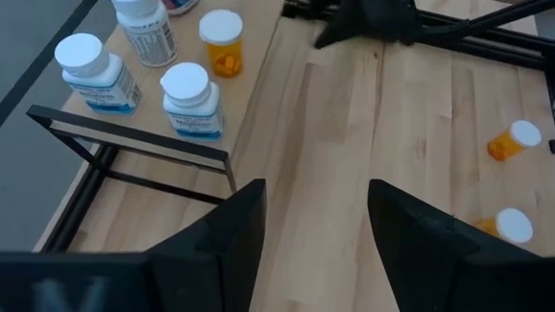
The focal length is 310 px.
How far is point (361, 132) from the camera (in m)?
0.53
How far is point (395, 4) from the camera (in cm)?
24.0
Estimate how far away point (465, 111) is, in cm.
56.9
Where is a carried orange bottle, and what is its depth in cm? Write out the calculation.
Position in the image: (220, 22)
Endpoints: (220, 10), (220, 76)
Apparent size = 76 - 10 = 66 px
Actual size ≈ 7.3 cm
Distance from the camera = focal length * actual size / apparent size = 310 * 7.3 / 66 = 34.3 cm
